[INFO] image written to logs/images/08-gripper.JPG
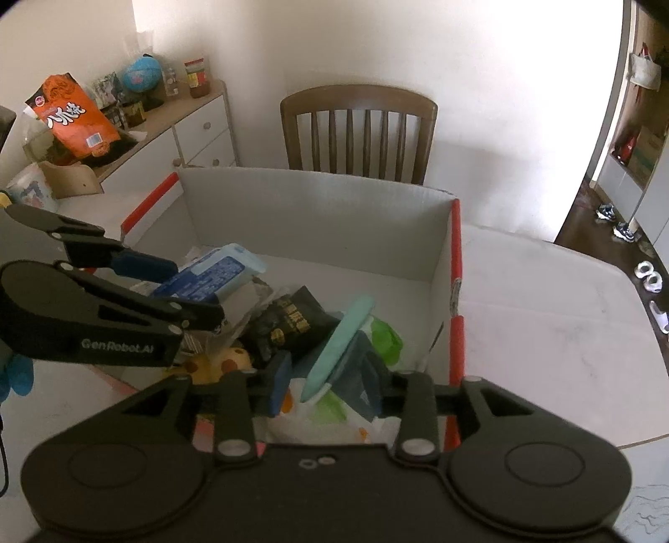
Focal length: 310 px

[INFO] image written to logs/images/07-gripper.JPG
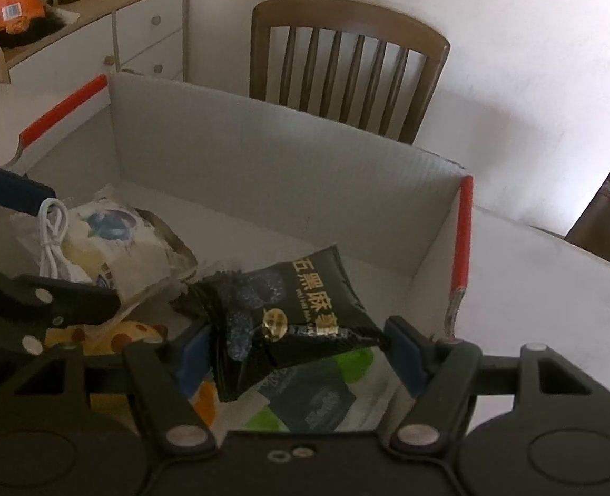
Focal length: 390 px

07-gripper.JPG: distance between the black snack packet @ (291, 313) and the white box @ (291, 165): 157 mm
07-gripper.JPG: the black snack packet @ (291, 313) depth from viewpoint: 130 mm
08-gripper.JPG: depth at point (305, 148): 913 mm
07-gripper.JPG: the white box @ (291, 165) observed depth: 266 mm
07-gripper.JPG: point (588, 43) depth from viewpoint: 674 mm
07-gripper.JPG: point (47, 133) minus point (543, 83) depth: -580 mm
